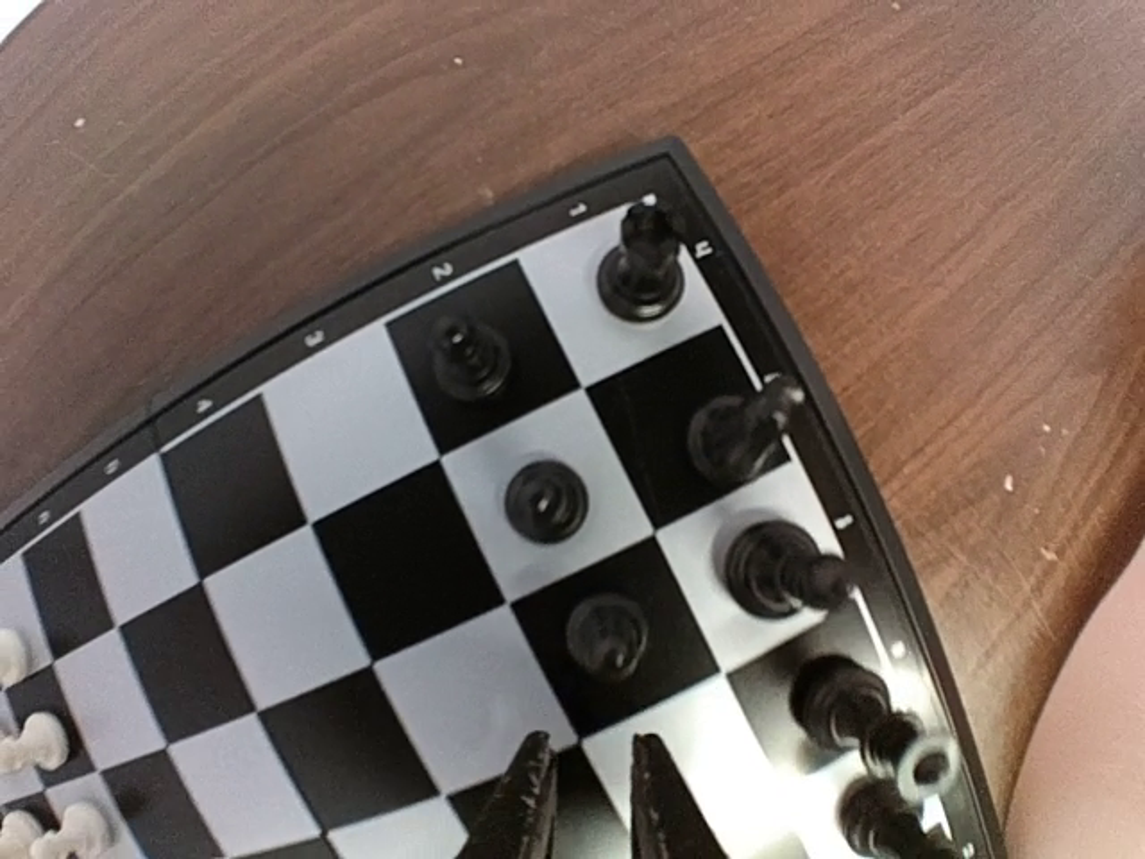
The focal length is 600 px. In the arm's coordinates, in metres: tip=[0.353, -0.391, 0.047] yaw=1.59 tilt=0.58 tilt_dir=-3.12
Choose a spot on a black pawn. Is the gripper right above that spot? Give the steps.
Black pawn: at (609, 636)
Spot straight below the gripper: (596, 729)
Gap right in the picture ≈ 0.002 m
Gap up in the picture ≈ 0.020 m
Picture right, in the arm's axes = (cos(yaw), sin(yaw)) = (cos(1.59), sin(1.59)) = (-0.019, 1.000)
Picture up, in the arm's axes = (-sin(yaw), cos(yaw)) = (-1.000, -0.019)
Move = gap right × picture right + gap up × picture up = 0.002 × (-0.019, 1.000) + 0.020 × (-1.000, -0.019) = (-0.020, 0.002) m
Target = tip + move = (0.353, -0.391) + (-0.020, 0.002) = (0.333, -0.389) m
Distance to move = √((-0.020)² + 0.002²) = 0.02010 m
Lined up (within 0.02 m)? 0.02010 ≥ 0.02, so no
